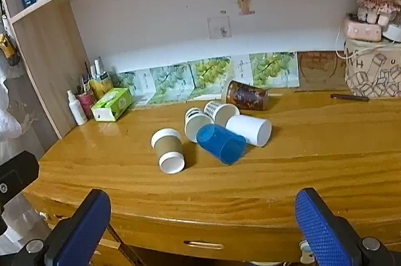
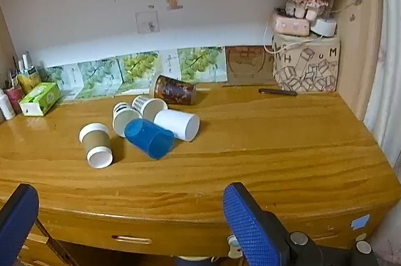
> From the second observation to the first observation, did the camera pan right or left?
Left.
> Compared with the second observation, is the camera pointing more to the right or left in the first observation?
Left.
